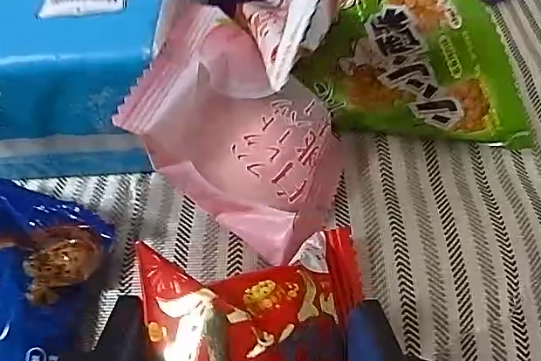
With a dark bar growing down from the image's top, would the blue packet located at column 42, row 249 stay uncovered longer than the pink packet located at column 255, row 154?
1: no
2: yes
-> 2
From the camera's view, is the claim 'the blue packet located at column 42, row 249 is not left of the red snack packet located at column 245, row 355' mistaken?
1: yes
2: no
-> 1
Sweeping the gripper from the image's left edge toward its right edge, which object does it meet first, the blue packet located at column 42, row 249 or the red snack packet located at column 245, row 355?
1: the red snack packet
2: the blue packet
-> 2
